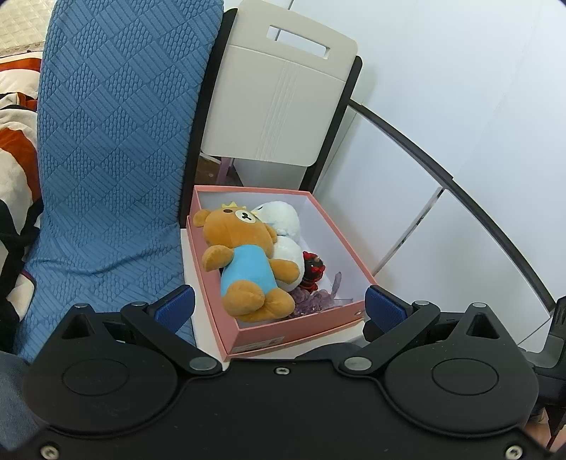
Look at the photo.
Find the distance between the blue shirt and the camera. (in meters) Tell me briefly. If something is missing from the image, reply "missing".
Depth: 0.35 m.
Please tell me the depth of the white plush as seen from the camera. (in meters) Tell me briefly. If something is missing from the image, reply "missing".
The camera is 0.54 m from the white plush.
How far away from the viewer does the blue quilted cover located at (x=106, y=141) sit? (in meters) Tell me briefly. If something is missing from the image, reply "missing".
The camera is 0.43 m from the blue quilted cover located at (x=106, y=141).
